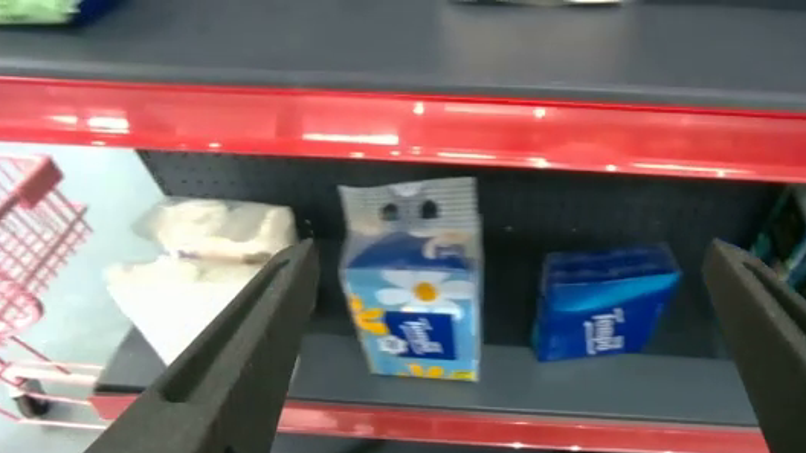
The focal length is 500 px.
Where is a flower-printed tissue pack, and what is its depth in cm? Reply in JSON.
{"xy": [412, 250], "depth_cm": 50.4}
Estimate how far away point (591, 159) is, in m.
0.30
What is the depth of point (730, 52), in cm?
33.3
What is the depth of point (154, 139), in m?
0.32
